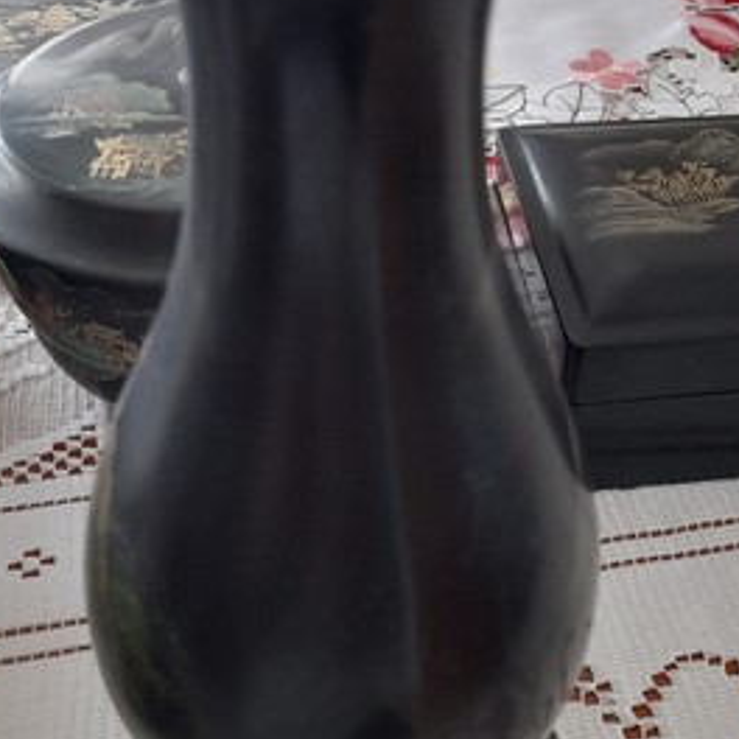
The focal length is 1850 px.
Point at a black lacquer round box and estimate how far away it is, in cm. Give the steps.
Location: (82, 186)
Edge pixels: (71, 376), (90, 23)
Apparent span = √((90 - 71)² + (376 - 23)²) = 354 px
Actual span ≈ 10.4 cm
Depth = focal length × actual span / apparent span = 1850 × 10.4 / 354 = 54.4 cm
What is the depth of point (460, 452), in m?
0.435
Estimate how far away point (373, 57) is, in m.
0.407
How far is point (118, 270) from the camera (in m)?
0.524
